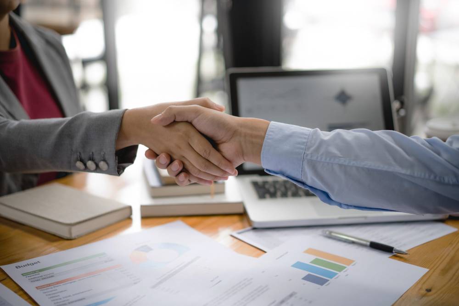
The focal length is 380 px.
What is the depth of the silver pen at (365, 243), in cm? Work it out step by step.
Opposite edges: (323, 232), (407, 254)
Actual span across the view ≈ 18.9 cm
Span in the image = sqrt((407 - 323)^2 + (254 - 232)^2) = 87 px
Depth = focal length * actual span / span in the image = 380 * 18.9 / 87 = 82.6 cm
